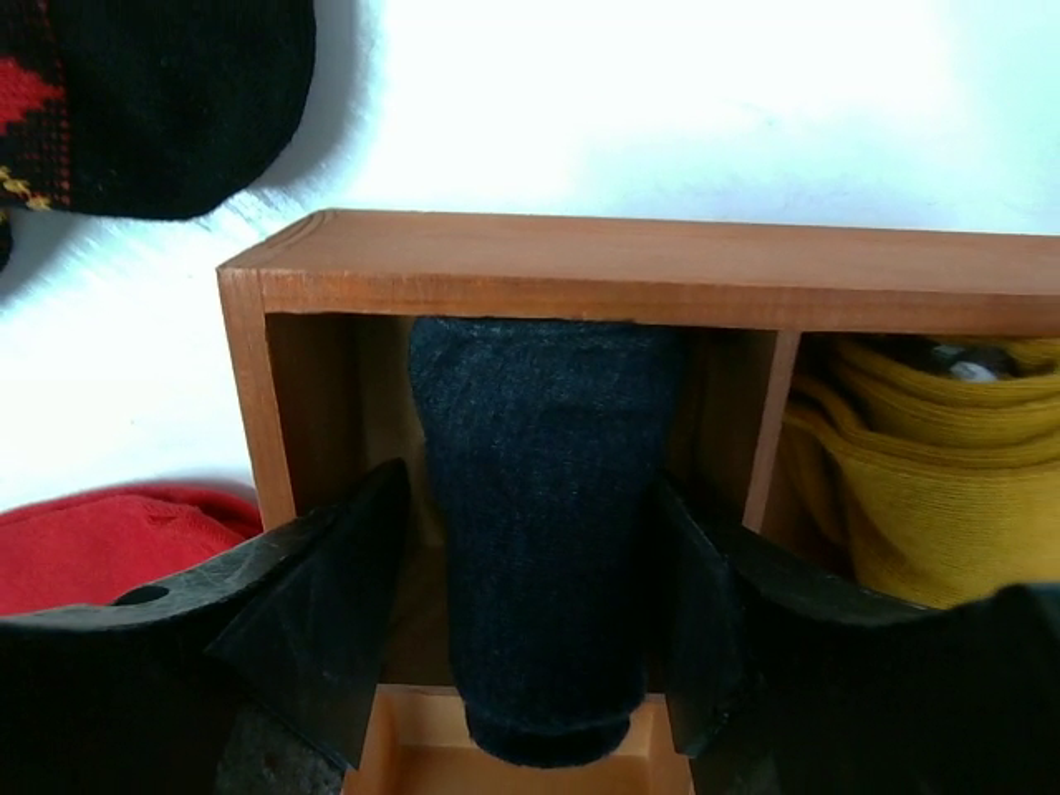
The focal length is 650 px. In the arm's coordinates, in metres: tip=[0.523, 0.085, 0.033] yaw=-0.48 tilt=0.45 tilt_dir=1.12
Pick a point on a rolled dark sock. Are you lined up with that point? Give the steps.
Rolled dark sock: at (547, 646)
Spot straight below the gripper: (520, 474)
Offset right in the picture ~ 0.007 m
Offset up in the picture ~ -0.011 m
Picture right, in the arm's axes = (cos(yaw), sin(yaw)) = (cos(-0.48), sin(-0.48)) = (0.887, -0.462)
Picture up, in the arm's axes = (-sin(yaw), cos(yaw)) = (0.462, 0.887)
Move = offset right * picture right + offset up * picture up = 0.007 * (0.887, -0.462) + (-0.011) * (0.462, 0.887) = (0.001, -0.013) m
Target = tip + move = (0.523, 0.085) + (0.001, -0.013) = (0.524, 0.072) m
Distance to move = sqrt(0.001**2 + (-0.013)**2) = 0.013 m
Lined up (within 0.02 m)? 0.013 < 0.02, so yes
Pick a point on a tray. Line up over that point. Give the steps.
Tray: at (630, 265)
Spot straight below the gripper: (520, 474)
Offset right in the picture ~ 0.020 m
Offset up in the picture ~ 0.054 m
Picture right, in the arm's axes = (cos(yaw), sin(yaw)) = (cos(-0.48), sin(-0.48)) = (0.887, -0.462)
Picture up, in the arm's axes = (-sin(yaw), cos(yaw)) = (0.462, 0.887)
Move = offset right * picture right + offset up * picture up = 0.020 * (0.887, -0.462) + 0.054 * (0.462, 0.887) = (0.043, 0.039) m
Target = tip + move = (0.523, 0.085) + (0.043, 0.039) = (0.566, 0.124) m
Distance to move = sqrt(0.043**2 + 0.039**2) = 0.058 m
Lined up to begin with (within 0.02 m)? 0.058 >= 0.02, so no
